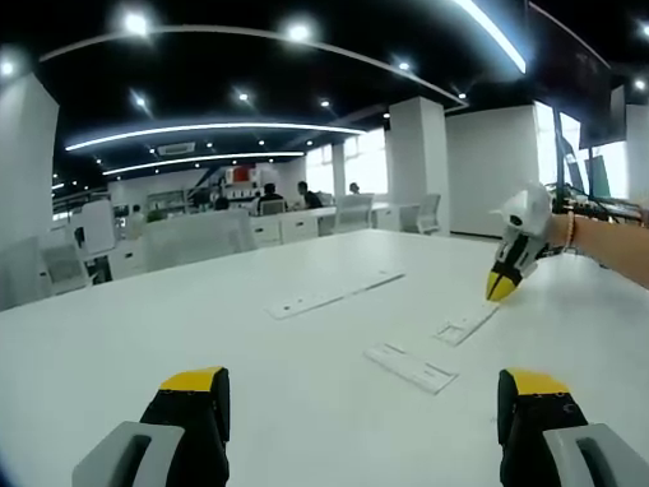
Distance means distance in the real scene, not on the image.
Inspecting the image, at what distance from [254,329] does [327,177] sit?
6.191 m

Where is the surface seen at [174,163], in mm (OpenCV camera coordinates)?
(-3652, -1952, 5594)

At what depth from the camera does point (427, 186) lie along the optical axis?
4.052 metres

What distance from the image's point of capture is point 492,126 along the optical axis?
3.965 meters

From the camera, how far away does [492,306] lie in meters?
0.373

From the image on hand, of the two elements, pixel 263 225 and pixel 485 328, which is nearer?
pixel 485 328

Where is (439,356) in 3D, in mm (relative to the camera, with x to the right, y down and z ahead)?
(130, 130, 272)

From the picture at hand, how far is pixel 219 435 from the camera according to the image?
0.251 feet

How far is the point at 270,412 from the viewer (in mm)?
217

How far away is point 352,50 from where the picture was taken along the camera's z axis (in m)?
2.881

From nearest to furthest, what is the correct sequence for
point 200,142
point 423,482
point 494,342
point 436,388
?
point 423,482 → point 436,388 → point 494,342 → point 200,142

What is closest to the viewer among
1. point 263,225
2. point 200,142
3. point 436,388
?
point 436,388

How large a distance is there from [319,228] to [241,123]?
133.56 inches

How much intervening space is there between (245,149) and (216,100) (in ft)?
7.362

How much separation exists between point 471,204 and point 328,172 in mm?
3343

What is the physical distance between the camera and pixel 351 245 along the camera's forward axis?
42.00 inches

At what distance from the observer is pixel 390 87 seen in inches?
159.29

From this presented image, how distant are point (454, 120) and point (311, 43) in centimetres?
346.3

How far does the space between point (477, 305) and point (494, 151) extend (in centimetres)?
492.7

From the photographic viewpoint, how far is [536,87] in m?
0.576

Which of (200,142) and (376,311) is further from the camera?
(200,142)

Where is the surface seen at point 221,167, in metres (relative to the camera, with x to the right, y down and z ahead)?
(-2.521, -1.845, 6.046)

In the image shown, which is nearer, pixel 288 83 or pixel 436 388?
pixel 436 388
